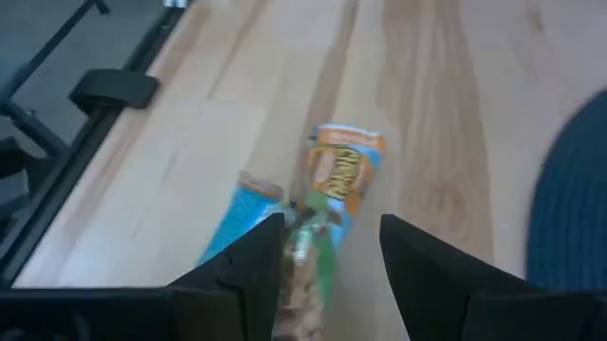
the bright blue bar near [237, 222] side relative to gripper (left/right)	left
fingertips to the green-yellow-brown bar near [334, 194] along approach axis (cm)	3
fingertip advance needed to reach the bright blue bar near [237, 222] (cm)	3
